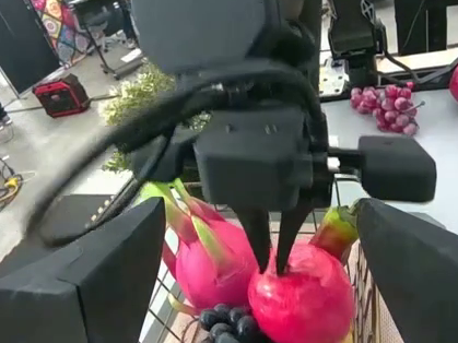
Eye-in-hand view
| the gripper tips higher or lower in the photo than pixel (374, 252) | higher |
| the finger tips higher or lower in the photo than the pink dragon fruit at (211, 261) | higher |
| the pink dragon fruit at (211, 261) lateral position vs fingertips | left 2.7cm |
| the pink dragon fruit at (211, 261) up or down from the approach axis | down |
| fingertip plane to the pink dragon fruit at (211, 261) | 16.0cm |
